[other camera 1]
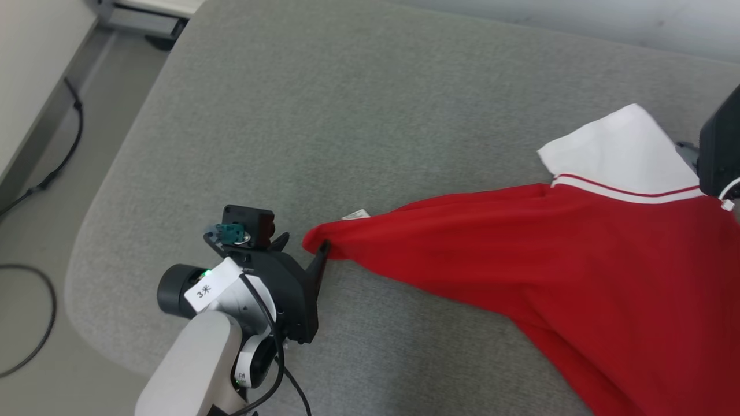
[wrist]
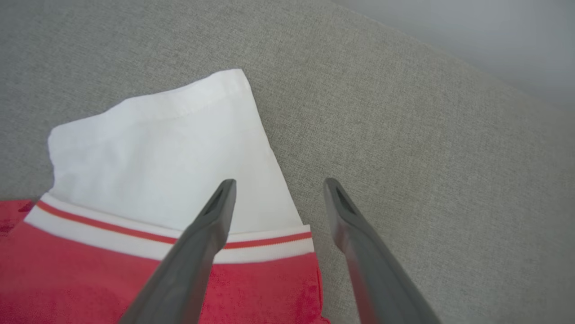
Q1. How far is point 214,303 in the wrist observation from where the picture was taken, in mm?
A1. 139

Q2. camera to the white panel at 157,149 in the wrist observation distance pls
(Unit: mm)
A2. 148

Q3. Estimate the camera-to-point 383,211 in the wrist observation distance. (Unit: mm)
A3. 157

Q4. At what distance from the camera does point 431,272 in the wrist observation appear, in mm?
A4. 154

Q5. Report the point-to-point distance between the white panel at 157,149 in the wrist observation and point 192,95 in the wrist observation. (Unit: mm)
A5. 45

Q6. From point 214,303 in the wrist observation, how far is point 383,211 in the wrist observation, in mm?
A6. 129

